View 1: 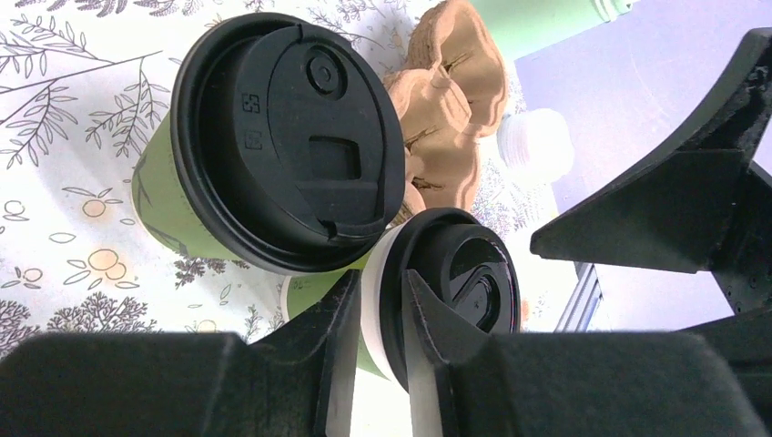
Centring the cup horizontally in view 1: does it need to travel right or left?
left
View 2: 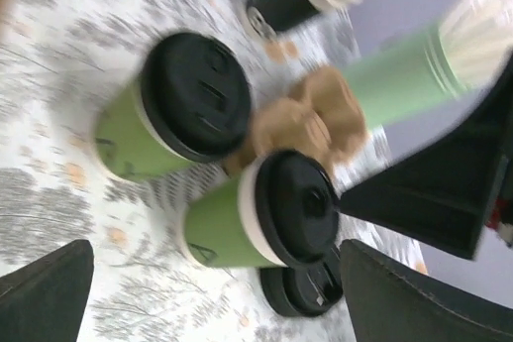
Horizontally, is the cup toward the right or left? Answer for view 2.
left
